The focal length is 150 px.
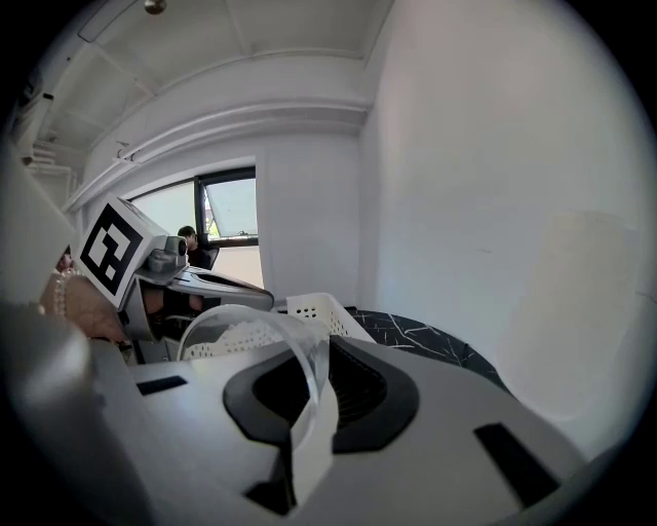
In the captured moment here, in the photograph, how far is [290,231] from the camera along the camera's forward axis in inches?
60.72

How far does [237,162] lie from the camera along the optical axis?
137.9 cm

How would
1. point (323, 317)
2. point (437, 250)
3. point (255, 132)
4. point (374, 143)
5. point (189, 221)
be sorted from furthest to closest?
1. point (189, 221)
2. point (255, 132)
3. point (374, 143)
4. point (437, 250)
5. point (323, 317)

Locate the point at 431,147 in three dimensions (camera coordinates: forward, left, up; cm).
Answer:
(46.5, -41.1, 45.9)

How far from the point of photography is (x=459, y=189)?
38.9 cm

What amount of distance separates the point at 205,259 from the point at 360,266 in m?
1.762

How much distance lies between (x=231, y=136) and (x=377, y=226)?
5.545ft

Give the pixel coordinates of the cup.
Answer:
(257,321)

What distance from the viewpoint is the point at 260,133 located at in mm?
1215

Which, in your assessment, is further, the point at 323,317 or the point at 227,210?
the point at 227,210

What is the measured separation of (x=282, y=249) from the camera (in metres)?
1.585

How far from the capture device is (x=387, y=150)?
0.819m

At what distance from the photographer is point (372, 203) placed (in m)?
1.179

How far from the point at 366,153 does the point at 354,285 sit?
1344 millimetres

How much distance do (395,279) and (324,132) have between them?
1.538 meters

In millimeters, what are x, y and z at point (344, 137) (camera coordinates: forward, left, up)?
(1329, -164, 1284)

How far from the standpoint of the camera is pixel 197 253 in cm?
149.5

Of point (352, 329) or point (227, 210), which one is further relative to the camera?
point (227, 210)
